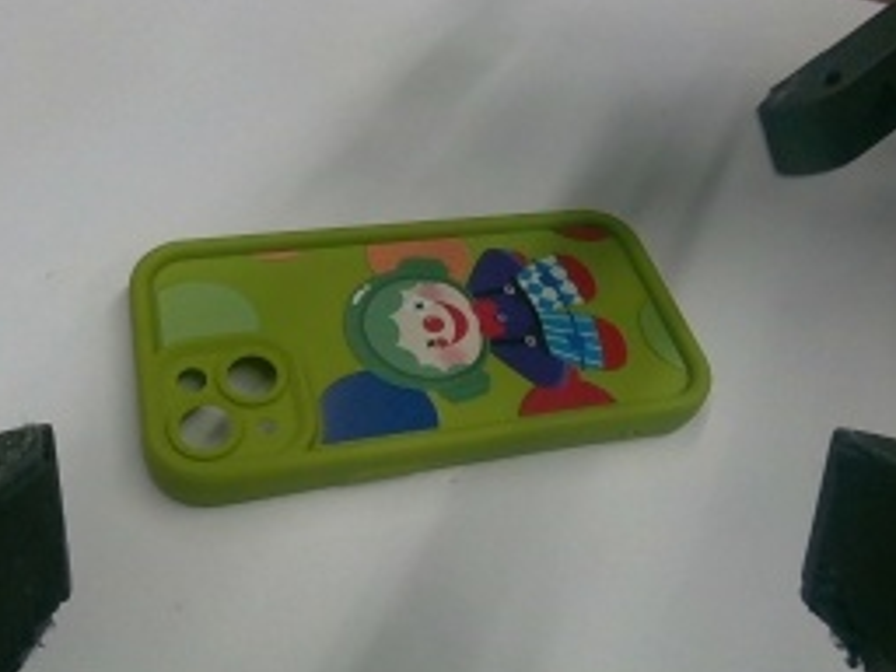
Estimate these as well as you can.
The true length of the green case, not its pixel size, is 0.150 m.
